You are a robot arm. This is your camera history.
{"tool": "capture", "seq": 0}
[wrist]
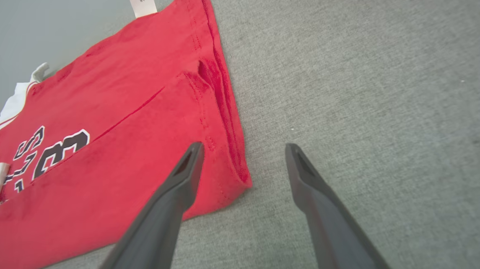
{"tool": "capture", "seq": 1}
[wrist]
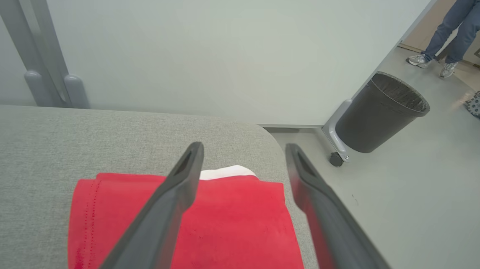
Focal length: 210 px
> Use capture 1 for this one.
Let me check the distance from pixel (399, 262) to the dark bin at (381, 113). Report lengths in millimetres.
521
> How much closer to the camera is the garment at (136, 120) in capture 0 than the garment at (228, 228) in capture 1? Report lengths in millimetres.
38
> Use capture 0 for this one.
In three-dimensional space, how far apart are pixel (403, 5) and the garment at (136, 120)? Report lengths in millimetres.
204
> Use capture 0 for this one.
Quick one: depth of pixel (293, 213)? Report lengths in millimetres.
108
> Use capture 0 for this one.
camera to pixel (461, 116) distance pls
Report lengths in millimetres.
94
